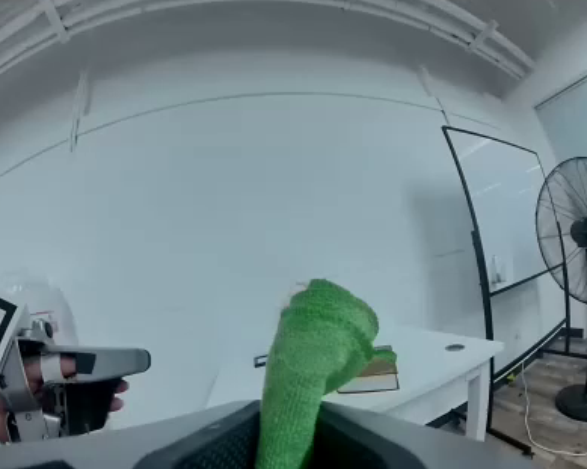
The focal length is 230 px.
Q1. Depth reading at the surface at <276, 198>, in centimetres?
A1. 114.8 centimetres

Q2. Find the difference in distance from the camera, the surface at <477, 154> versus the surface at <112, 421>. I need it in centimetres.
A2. 46.0 centimetres

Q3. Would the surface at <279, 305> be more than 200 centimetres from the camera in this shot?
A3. No

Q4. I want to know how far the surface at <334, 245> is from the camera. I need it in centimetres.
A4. 114.1 centimetres

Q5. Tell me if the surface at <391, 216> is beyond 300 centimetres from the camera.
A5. No

